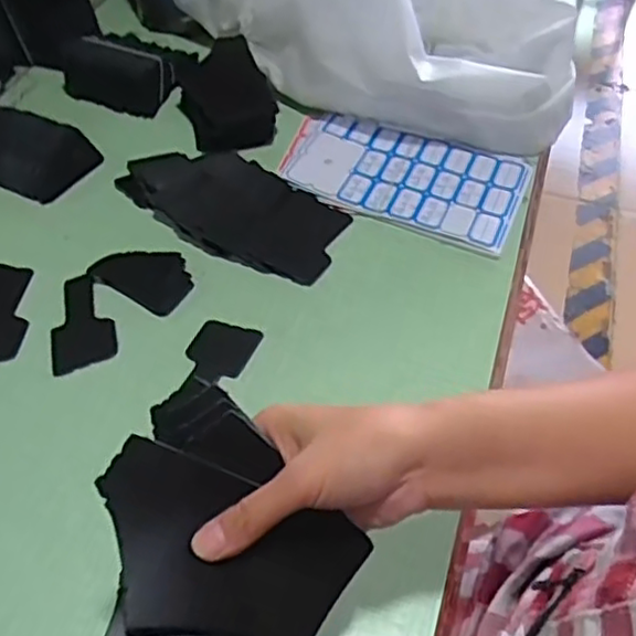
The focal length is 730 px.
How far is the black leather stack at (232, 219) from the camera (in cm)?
62.1
